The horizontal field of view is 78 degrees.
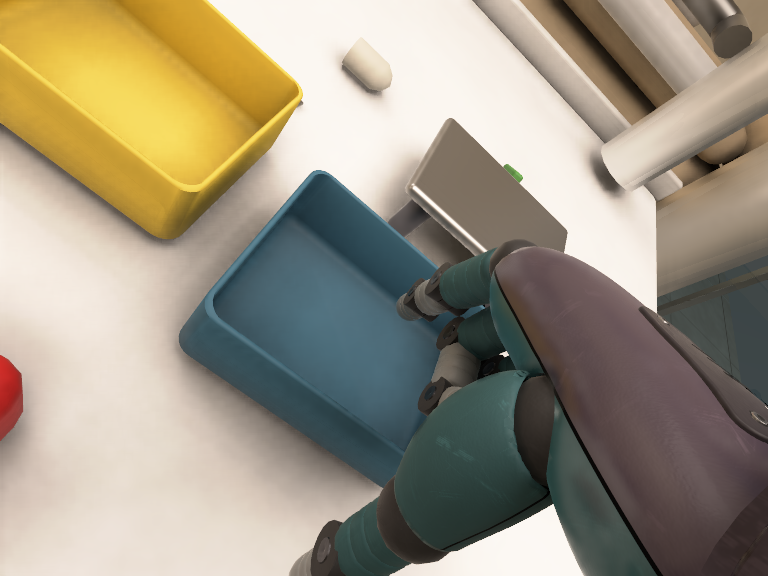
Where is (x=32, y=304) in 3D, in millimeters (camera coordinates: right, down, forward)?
(-151, 7, 203)

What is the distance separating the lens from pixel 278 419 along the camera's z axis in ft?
0.80

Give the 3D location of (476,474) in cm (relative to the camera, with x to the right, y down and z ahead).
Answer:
(1.9, 3.8, 9.6)

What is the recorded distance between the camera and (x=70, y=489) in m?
0.19

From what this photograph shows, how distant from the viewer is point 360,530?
127 mm

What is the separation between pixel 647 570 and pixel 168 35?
1.074ft

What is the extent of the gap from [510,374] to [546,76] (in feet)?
2.10

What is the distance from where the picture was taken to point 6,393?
14.7 cm

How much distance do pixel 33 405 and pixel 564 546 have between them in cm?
32.0

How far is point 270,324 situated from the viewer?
0.25 metres

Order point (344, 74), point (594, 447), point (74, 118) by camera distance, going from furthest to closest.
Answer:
point (344, 74) → point (74, 118) → point (594, 447)

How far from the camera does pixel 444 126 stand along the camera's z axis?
0.35 metres

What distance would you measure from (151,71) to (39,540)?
9.48 inches

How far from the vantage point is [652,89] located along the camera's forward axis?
4.019 feet

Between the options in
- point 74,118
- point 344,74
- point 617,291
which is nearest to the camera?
point 617,291

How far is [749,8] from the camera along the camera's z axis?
7.932 ft

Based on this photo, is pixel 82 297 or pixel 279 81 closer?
pixel 82 297

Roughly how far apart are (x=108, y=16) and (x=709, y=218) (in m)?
1.36

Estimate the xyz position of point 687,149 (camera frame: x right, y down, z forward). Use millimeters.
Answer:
(336, -154, 525)

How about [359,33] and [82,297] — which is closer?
[82,297]

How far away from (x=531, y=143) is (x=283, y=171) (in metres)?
0.33

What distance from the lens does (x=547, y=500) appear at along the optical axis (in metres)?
0.09

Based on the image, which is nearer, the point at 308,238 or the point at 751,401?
the point at 751,401
